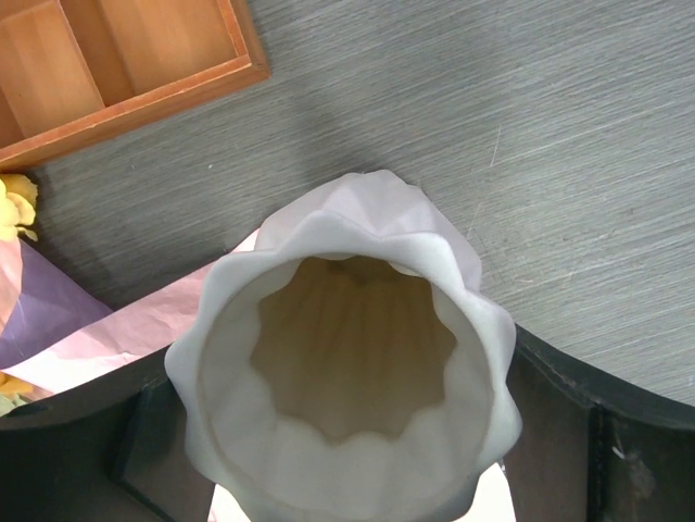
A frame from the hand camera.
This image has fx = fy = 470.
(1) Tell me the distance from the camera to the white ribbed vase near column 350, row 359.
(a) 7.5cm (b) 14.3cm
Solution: (b) 14.3cm
